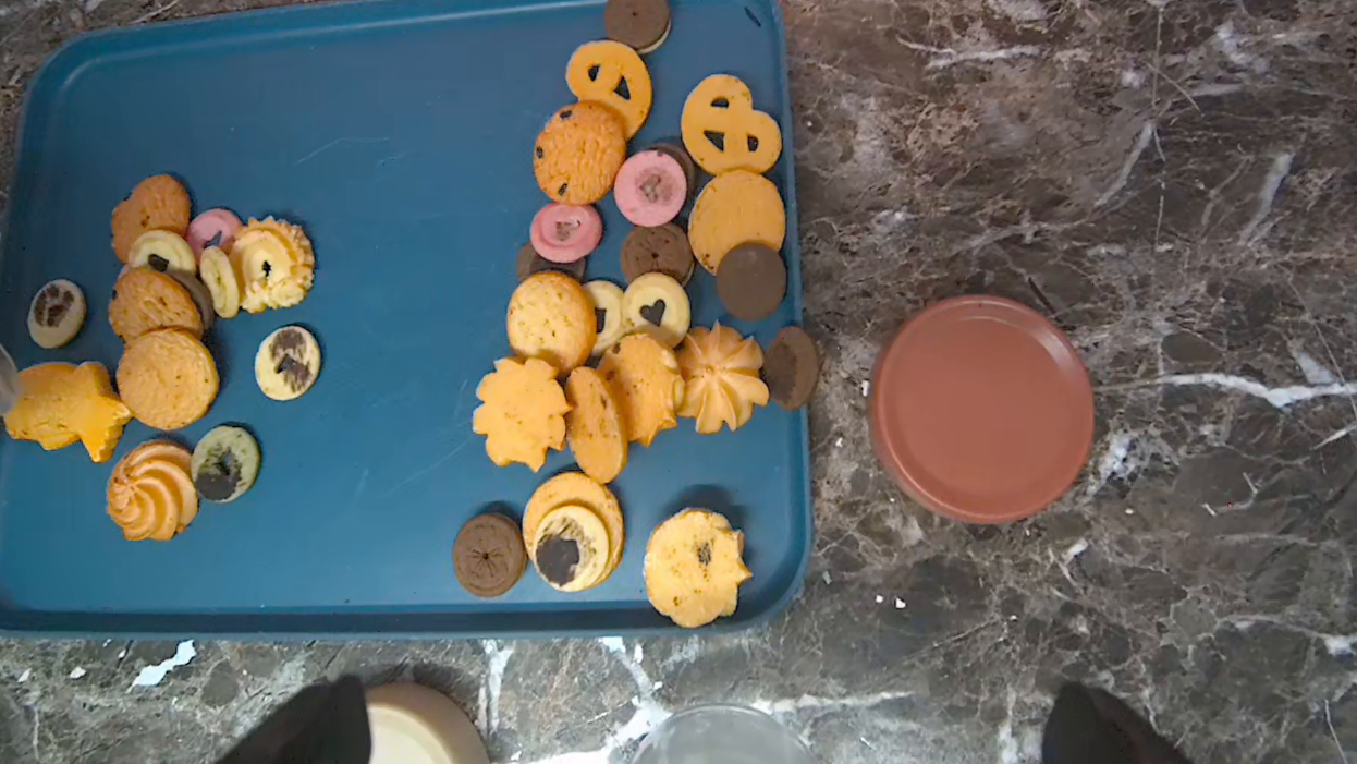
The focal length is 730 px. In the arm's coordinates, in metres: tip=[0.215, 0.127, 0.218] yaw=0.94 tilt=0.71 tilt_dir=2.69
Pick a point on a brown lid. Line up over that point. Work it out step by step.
Brown lid: pixel (978, 409)
Where the gripper would land: (783, 563)
Gap right in the picture ≈ 0.075 m
Gap up in the picture ≈ 0.055 m
Picture right, in the arm's axes = (cos(yaw), sin(yaw)) = (cos(0.94), sin(0.94)) = (0.590, 0.808)
Picture up, in the arm's axes = (-sin(yaw), cos(yaw)) = (-0.808, 0.590)
Move = gap right × picture right + gap up × picture up = 0.075 × (0.590, 0.808) + 0.055 × (-0.808, 0.590) = (0.000, 0.093) m
Target = tip + move = (0.215, 0.127) + (0.000, 0.093) = (0.215, 0.220) m
Length of the move = √(0.000² + 0.093²) = 0.093 m
Lined up to begin with (within 0.02 m)? 0.093 ≥ 0.02, so no
